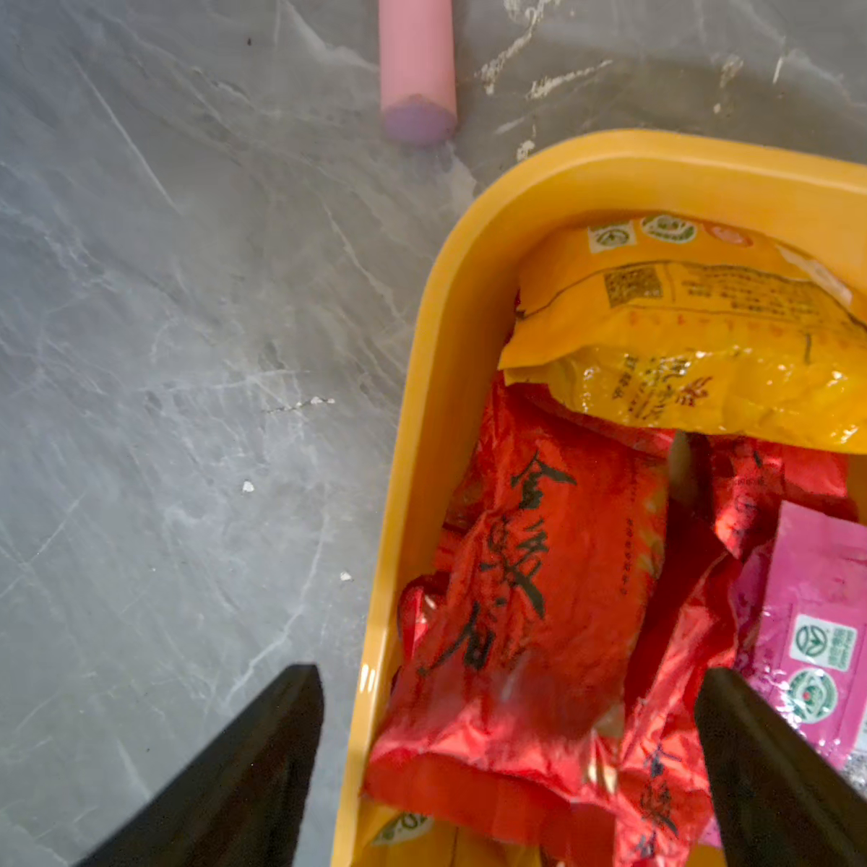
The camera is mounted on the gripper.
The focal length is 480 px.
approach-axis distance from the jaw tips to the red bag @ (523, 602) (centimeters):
1.4
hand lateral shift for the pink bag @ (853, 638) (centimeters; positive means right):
9.6
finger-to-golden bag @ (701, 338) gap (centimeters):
8.3
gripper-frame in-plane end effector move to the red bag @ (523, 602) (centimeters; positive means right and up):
(0.5, 0.9)
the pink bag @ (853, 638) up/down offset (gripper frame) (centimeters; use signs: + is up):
-2.0
